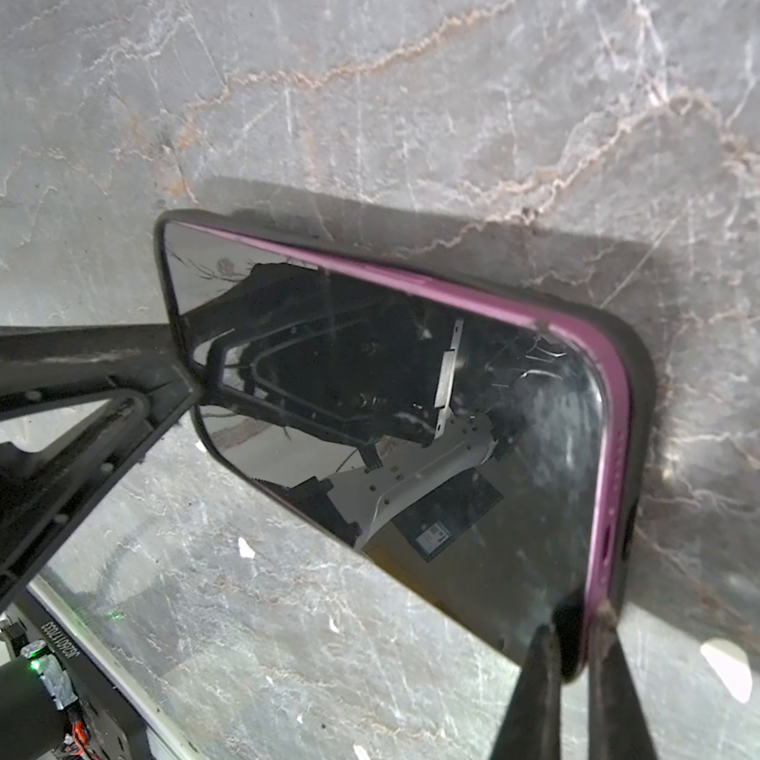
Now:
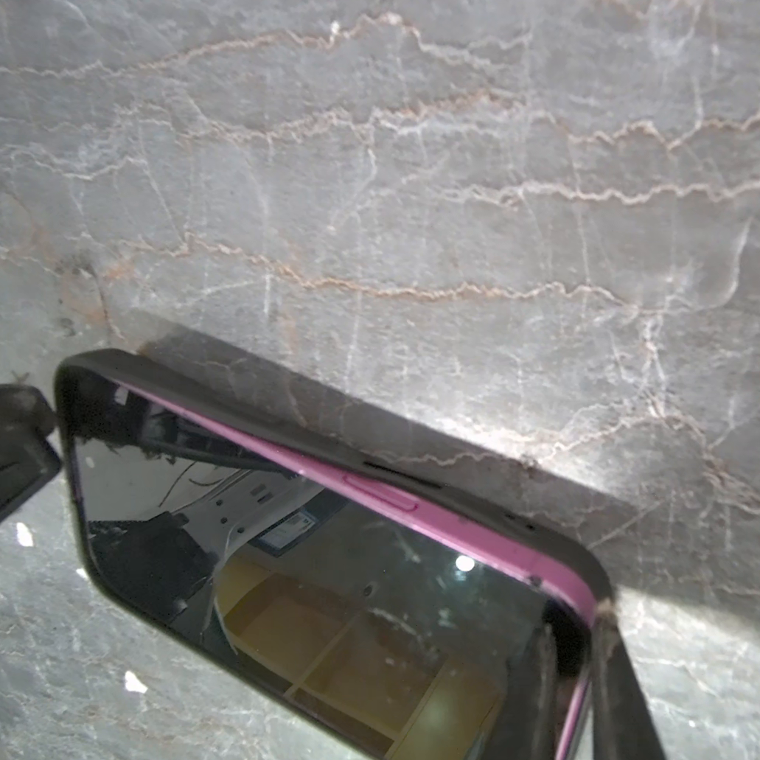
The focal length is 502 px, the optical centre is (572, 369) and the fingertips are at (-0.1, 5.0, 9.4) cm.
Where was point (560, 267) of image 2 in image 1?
out of view
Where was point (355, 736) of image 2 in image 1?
[414, 582]
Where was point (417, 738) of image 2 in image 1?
[466, 573]
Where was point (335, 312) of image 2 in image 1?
[342, 106]
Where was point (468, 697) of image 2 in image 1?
[507, 524]
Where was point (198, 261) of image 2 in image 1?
[237, 99]
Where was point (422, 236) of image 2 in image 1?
out of view
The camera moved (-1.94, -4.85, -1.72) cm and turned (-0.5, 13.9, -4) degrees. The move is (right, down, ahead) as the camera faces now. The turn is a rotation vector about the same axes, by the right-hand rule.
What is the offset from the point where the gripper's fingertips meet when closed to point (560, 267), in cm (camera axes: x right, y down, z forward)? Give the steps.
Same point in image 1: out of view, so can't triangulate
Depth ~ 9.7 cm
Right of the camera ~ -0.2 cm
Down from the camera ~ -1.8 cm
Offset = (right, down, depth) - fingertips = (-0.2, -1.8, 9.7) - (-0.1, 5.0, 9.4) = (-0.1, -6.8, 0.3) cm
If I closed now, would that point be between the fingertips? no
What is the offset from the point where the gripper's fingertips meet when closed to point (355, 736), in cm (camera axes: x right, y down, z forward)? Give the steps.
Same point in image 1: (414, 582)
Lens distortion: small
Corrected for the turn = (414, 582) rotated by (0.5, -13.9, 4) degrees = (250, 585)
Disparity in y = 585 - 736 = -151 px
Pixels from centre = 585 - 369 = 216 px
Depth = (focal length * move down - pixels from centre * move ahead) / disparity = (502 * (-4.85) - 216 * (-1.72)) / (-151) = (-2434.7 - (-371.52)) / (-151) = -2063.18 / (-151) = 13.7 cm
Right of the camera ~ -5.9 cm
Down from the camera ~ 9.5 cm
Offset = (right, down, depth) - fingertips = (-5.9, 9.5, 13.7) - (-0.1, 5.0, 9.4) = (-5.8, 4.5, 4.3) cm
If I closed now, would that point be between the fingertips? no
